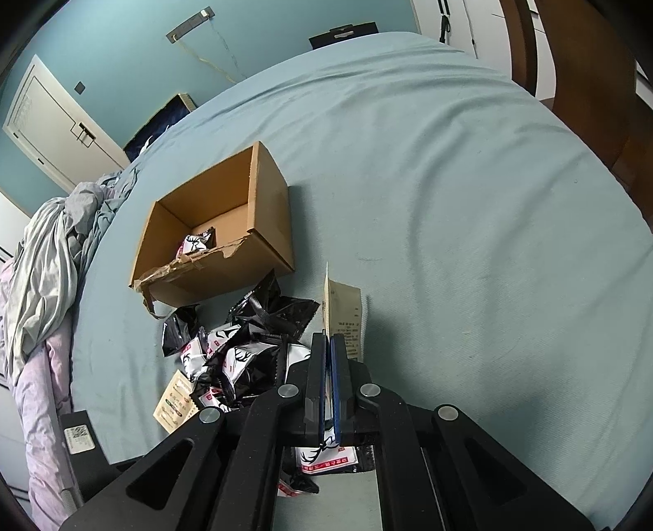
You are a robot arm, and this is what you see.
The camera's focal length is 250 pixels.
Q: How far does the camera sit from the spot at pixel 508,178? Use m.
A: That's 0.205m.
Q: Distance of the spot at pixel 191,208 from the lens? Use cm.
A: Around 30.0cm.
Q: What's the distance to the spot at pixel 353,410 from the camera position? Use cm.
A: That's 6.9cm.
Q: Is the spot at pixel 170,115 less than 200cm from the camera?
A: yes
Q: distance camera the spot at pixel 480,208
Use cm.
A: 20.4cm or so.
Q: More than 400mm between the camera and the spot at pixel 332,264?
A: no
